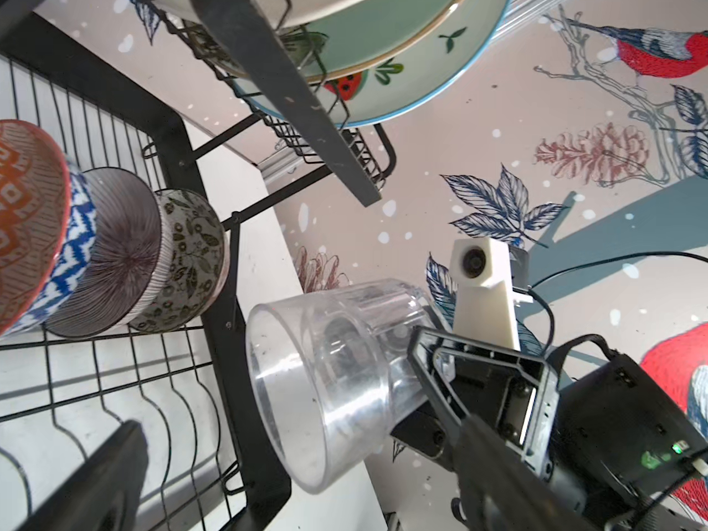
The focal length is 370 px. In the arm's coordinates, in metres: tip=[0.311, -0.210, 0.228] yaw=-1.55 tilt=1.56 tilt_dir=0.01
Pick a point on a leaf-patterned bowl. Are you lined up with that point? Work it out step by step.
Leaf-patterned bowl: pixel (199, 254)
Spot straight below the gripper: below the picture
Error right in the picture ≈ 0.041 m
Error up in the picture ≈ 0.250 m
Picture right, in the arm's axes = (cos(yaw), sin(yaw)) = (cos(-1.55), sin(-1.55)) = (0.021, -1.000)
Picture up, in the arm's axes = (-sin(yaw), cos(yaw)) = (1.000, 0.021)
Move = error right * picture right + error up * picture up = 0.041 * (0.021, -1.000) + 0.250 * (1.000, 0.021) = (0.251, -0.036) m
New position = tip + move = (0.311, -0.210) + (0.251, -0.036) = (0.562, -0.246) m
Length of the move = sqrt(0.251^2 + (-0.036)^2) = 0.254 m
Lined up (within 0.02 m)? 0.254 >= 0.02, so no
